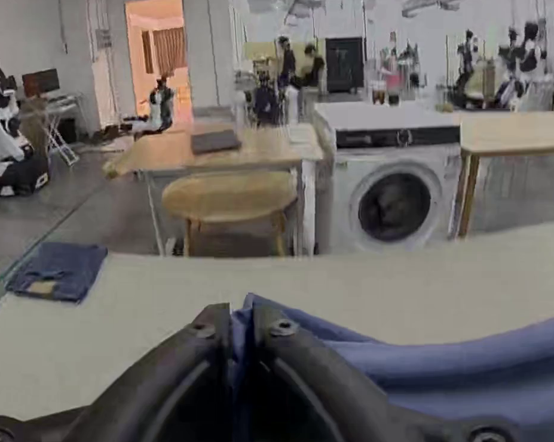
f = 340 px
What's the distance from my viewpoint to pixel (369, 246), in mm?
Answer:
1558 mm
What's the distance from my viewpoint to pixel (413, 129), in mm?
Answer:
1298 mm
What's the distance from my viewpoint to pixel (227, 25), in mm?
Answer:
5221 mm
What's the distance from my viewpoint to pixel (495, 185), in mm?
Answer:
2782 mm
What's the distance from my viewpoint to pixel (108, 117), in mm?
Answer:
5378 mm
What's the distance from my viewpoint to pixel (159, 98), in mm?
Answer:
3052 mm
